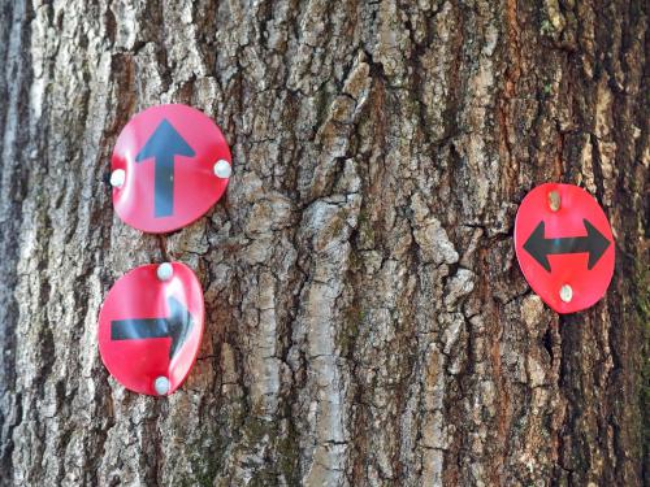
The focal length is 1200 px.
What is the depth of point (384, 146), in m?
0.691
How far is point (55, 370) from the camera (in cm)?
70.4
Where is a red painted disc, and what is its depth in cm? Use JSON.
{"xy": [152, 327], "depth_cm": 68.2}
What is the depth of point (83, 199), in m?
0.715
